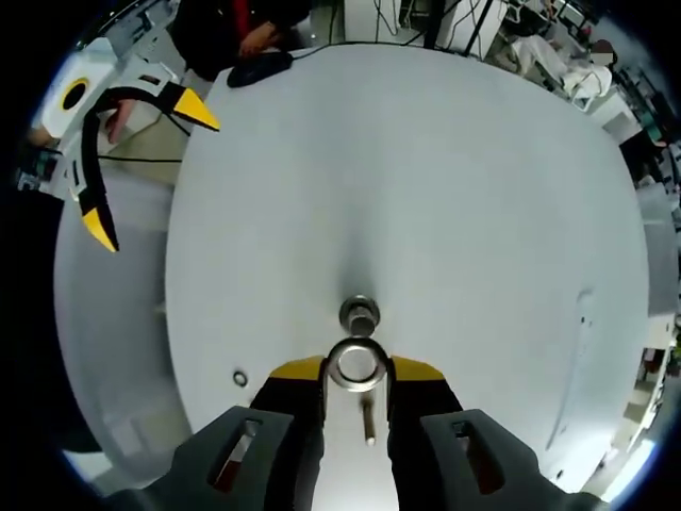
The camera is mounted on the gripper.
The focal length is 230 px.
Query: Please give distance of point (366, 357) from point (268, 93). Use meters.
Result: 0.362
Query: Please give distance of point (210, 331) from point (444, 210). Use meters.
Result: 0.285
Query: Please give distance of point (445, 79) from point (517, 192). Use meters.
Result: 0.206
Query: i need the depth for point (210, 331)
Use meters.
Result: 0.208
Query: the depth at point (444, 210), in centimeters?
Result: 21.5
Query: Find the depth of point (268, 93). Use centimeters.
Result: 24.4
